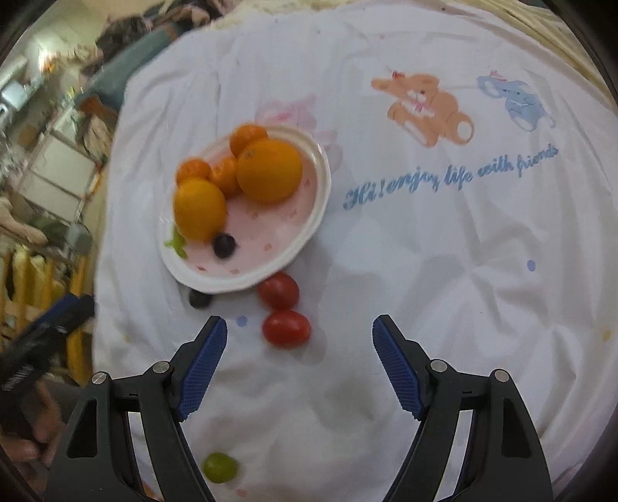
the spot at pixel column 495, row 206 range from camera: 15.4cm
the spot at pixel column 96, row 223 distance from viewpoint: 135.6cm
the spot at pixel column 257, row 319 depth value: 19.8cm
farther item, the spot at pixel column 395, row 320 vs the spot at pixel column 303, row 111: the spot at pixel column 303, row 111
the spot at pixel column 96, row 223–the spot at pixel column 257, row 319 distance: 197.5cm
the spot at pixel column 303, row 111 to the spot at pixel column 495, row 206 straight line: 23.6cm
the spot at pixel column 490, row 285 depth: 14.3cm
